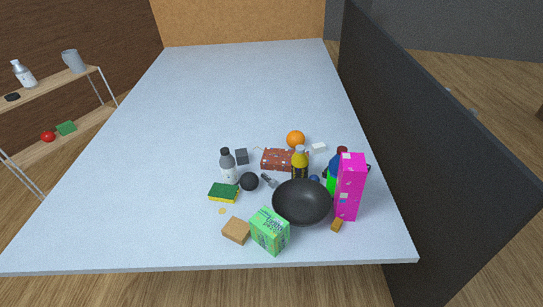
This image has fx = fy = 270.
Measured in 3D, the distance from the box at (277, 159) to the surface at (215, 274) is 34.3 inches.
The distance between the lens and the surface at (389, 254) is 28.4 inches.
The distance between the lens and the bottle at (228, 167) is 34.1 inches.
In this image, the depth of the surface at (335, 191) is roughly 32.3 inches.
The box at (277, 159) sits 38.5 inches from the camera.
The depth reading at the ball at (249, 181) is 34.4 inches.
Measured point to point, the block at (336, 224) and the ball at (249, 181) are 11.9 inches apart.
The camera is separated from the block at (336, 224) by 30.3 inches.
